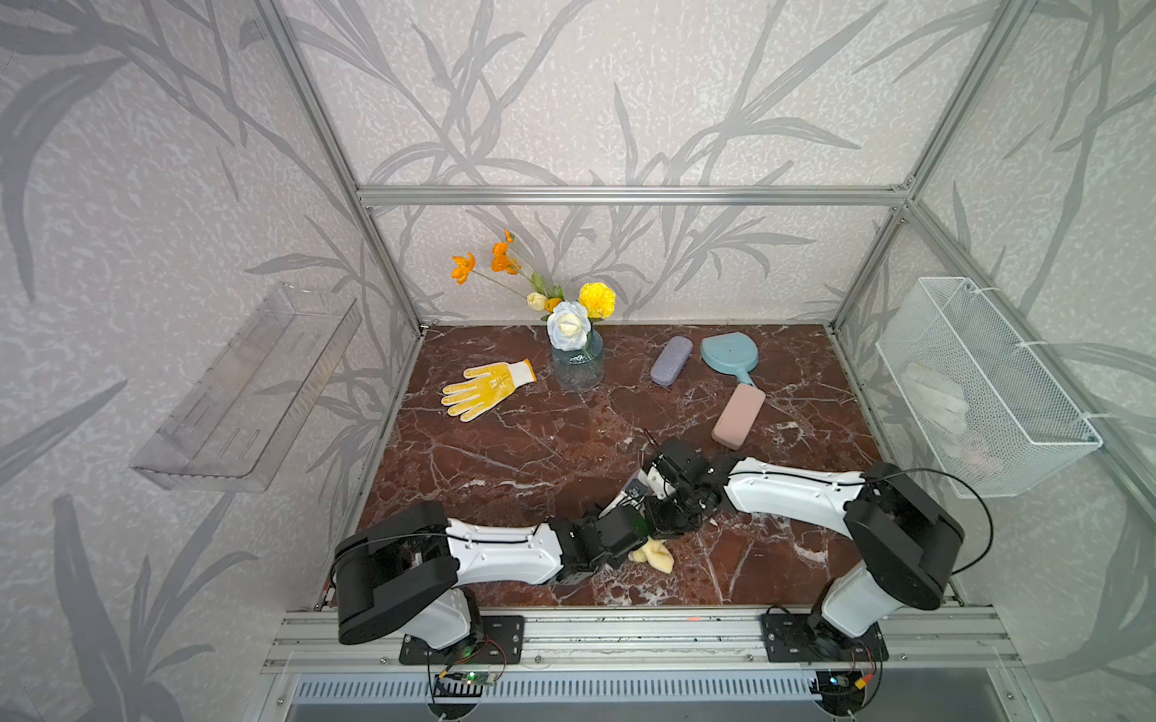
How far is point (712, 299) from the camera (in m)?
1.224
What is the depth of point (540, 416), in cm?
104.6
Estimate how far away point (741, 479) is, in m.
0.607
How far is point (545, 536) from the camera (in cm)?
58.8
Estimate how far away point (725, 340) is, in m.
1.189
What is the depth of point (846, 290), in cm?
118.8
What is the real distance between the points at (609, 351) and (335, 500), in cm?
70.0
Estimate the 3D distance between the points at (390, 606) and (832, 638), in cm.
60.3
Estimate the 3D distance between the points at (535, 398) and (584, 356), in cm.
17.6
